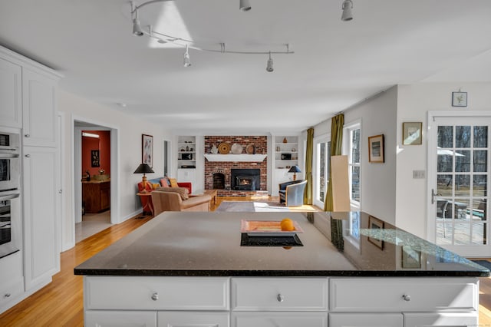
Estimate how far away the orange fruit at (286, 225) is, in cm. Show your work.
Edge pixels: (280, 225), (294, 225)
Actual size ≈ 8.8 cm
Size in the image = 294 − 280 = 14 px
Focal length ≈ 270 px
Depth = focal length × actual size ÷ size in the image = 270 × 8.8 ÷ 14 = 169.7 cm
